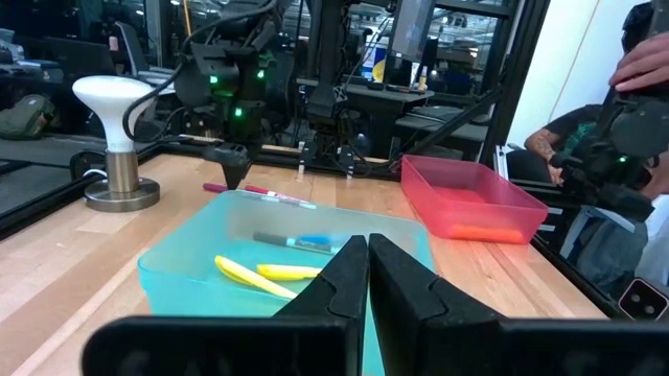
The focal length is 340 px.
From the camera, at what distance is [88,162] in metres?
0.576

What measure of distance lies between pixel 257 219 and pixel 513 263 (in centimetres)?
37.8

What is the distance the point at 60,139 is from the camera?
3.360 m

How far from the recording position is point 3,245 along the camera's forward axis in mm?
371

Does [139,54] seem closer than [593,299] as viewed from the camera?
No

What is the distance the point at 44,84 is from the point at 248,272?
2.361m

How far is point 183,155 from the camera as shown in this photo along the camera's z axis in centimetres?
74.9

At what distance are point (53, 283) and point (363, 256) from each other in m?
0.382

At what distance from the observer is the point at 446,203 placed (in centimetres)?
50.6

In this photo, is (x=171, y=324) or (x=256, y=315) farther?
(x=256, y=315)

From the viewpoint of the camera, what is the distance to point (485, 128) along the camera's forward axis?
815 millimetres

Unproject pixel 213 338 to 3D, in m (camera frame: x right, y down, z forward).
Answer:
(-0.013, 0.016, 0.036)

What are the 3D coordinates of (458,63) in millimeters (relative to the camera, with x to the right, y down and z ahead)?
(1310, -1394, 3655)

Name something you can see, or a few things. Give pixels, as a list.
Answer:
- person (585,136)

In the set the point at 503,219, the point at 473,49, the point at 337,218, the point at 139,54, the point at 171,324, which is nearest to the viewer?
the point at 171,324

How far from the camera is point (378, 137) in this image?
1246 millimetres

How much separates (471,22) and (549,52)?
3.364 ft

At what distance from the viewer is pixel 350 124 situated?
0.719 m
